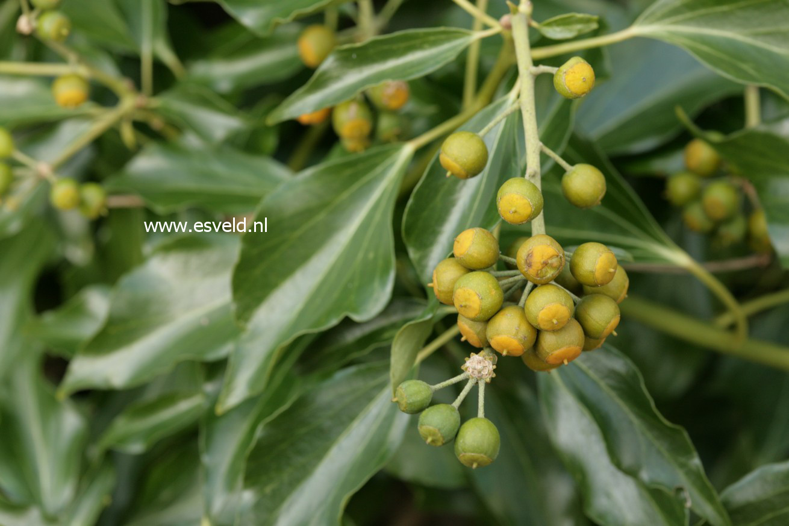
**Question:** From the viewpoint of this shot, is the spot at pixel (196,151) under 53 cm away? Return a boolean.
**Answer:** true

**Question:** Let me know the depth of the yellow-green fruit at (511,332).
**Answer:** 16.5 cm

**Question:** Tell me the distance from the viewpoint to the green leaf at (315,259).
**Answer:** 21.5 cm

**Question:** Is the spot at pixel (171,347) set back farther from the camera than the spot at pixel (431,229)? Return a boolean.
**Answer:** true

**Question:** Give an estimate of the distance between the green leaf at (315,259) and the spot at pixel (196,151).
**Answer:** 6.4 cm

